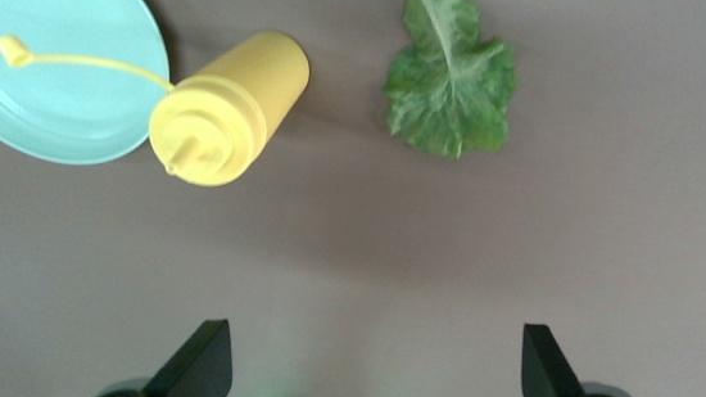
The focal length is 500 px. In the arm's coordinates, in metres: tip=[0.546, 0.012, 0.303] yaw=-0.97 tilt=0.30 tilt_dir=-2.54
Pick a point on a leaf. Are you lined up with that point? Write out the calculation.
Leaf: at (452, 82)
Where the gripper would land: (397, 88)
Gap right in the picture ≈ 0.048 m
Gap up in the picture ≈ 0.006 m
Picture right, in the arm's axes = (cos(yaw), sin(yaw)) = (cos(-0.97), sin(-0.97)) = (0.565, -0.825)
Picture up, in the arm's axes = (-sin(yaw), cos(yaw)) = (0.825, 0.565)
Move = gap right × picture right + gap up × picture up = 0.048 × (0.565, -0.825) + 0.006 × (0.825, 0.565) = (0.032, -0.036) m
New position = tip + move = (0.546, 0.012) + (0.032, -0.036) = (0.578, -0.024) m
Length of the move = √(0.032² + (-0.036)²) = 0.048 m
Lined up (within 0.02 m)? 0.048 ≥ 0.02, so no
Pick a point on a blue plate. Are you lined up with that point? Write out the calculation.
Blue plate: at (67, 1)
Where the gripper would land: (397, 88)
Gap right in the picture ≈ -0.271 m
Gap up in the picture ≈ 0.075 m
Picture right, in the arm's axes = (cos(yaw), sin(yaw)) = (cos(-0.97), sin(-0.97)) = (0.565, -0.825)
Picture up, in the arm's axes = (-sin(yaw), cos(yaw)) = (0.825, 0.565)
Move = gap right × picture right + gap up × picture up = -0.271 × (0.565, -0.825) + 0.075 × (0.825, 0.565) = (-0.091, 0.266) m
New position = tip + move = (0.546, 0.012) + (-0.091, 0.266) = (0.455, 0.278) m
Length of the move = √((-0.091)² + 0.266²) = 0.281 m
Lined up (within 0.02 m)? 0.281 ≥ 0.02, so no
